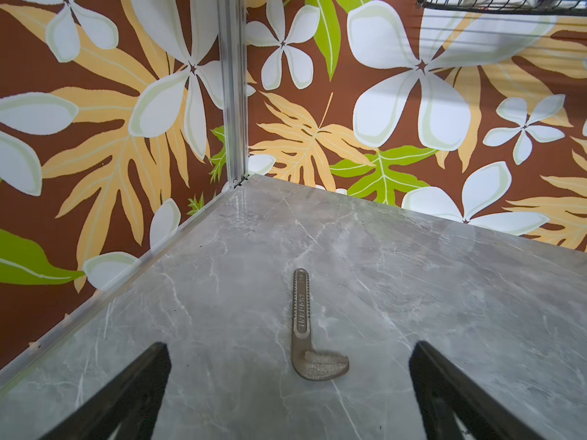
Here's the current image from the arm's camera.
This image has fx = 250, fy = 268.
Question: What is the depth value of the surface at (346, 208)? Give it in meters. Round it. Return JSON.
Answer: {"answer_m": 0.46}

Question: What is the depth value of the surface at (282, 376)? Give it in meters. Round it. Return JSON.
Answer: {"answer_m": 0.22}

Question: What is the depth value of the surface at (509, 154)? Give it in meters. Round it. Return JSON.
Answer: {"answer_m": 0.40}

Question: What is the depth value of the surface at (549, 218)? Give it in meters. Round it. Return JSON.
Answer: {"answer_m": 0.43}

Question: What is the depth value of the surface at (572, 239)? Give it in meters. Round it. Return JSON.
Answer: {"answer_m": 0.43}

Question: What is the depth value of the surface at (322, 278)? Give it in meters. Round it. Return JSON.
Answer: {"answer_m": 0.32}

